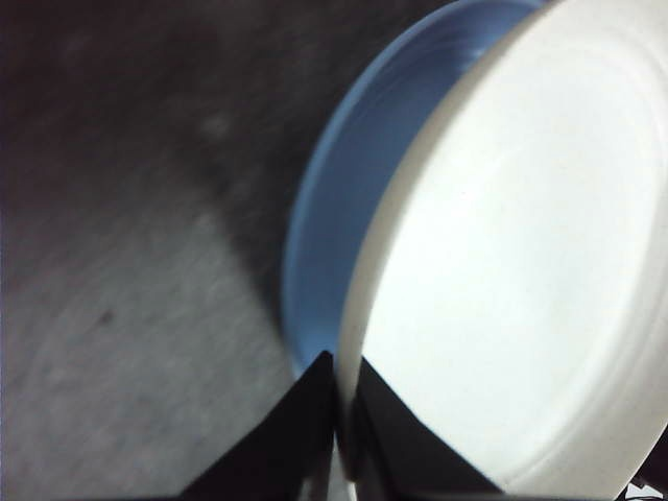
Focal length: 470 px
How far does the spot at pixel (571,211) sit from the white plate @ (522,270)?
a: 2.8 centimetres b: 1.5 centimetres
a
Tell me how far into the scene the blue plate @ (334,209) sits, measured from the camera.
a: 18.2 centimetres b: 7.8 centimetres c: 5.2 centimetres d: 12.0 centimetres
a
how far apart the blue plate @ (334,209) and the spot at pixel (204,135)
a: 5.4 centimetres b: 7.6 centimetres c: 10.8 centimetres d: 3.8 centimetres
a
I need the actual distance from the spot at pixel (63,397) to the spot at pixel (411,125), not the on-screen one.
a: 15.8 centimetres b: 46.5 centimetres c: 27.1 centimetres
a
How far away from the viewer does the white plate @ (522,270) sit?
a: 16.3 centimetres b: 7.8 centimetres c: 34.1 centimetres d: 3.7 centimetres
a
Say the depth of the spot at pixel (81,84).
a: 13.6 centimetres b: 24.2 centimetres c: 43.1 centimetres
a
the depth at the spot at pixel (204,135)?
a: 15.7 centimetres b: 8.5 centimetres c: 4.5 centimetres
a
